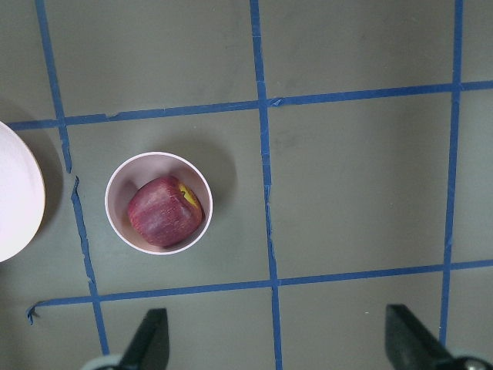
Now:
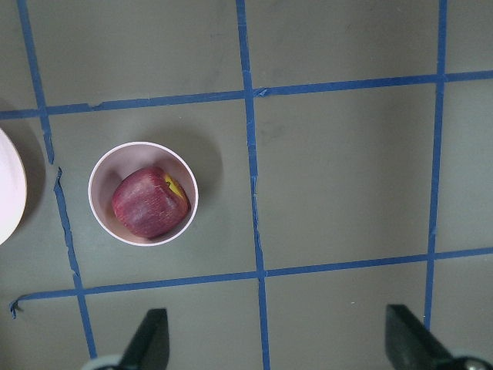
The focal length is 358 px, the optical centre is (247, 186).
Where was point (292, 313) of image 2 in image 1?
[305, 322]
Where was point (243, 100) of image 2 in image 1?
[257, 110]
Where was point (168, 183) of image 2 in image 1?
[183, 193]
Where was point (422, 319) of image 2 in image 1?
[438, 330]
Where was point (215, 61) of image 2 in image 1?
[229, 71]
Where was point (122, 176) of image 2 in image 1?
[138, 186]
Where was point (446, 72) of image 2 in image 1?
[462, 80]
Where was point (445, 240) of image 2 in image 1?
[462, 250]
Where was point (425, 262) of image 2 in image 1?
[441, 272]
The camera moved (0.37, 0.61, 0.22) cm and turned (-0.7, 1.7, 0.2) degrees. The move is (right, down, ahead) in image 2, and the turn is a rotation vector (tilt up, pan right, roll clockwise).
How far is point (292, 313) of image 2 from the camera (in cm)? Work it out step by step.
In image 1: (305, 322)
Lens distortion: small
Without the rotation = (305, 322) rotated by (0.7, -1.7, -0.2) degrees = (294, 316)
Disparity in y = 316 - 313 = 3 px, too small to triangulate
Estimated depth ≈ 49.9 cm
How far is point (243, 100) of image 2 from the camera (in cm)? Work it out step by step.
In image 1: (257, 110)
Lens distortion: small
Without the rotation = (257, 110) rotated by (0.7, -1.7, -0.2) degrees = (246, 105)
Disparity in y = 105 - 100 = 5 px, too small to triangulate
Estimated depth ≈ 42.6 cm
